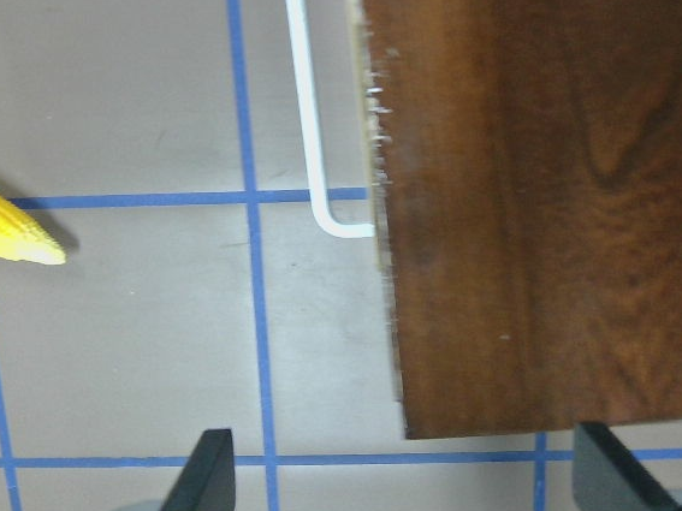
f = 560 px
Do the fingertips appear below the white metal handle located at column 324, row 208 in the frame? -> Yes.
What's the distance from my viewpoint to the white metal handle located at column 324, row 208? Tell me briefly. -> Estimated at 46.4 centimeters.
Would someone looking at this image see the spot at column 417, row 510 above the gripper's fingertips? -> No.
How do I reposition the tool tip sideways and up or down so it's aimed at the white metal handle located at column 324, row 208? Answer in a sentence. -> Translate 4.1 centimeters to the left and 4.7 centimeters up.
